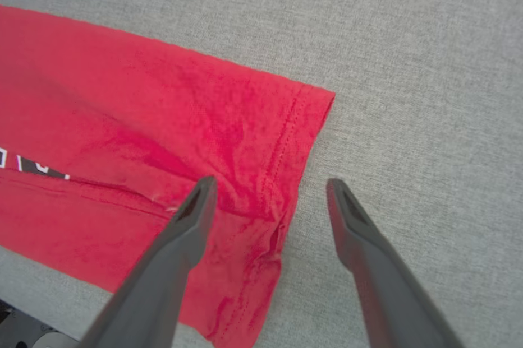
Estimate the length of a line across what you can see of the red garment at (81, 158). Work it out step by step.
True span ~ 15.9 cm
Opposite edges: (49, 266), (120, 31)
Span in the image = sqrt((120 - 49)**2 + (266 - 31)**2) = 245 px
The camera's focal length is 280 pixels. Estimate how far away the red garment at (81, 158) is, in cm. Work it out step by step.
Depth = focal length * true span / span in the image = 280 * 15.9 / 245 = 18.2 cm
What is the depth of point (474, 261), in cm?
13.7
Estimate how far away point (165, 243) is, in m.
0.073
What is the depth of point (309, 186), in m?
0.152
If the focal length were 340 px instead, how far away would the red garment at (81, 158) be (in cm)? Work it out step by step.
Depth = focal length * true span / span in the image = 340 * 15.9 / 245 = 22.1 cm
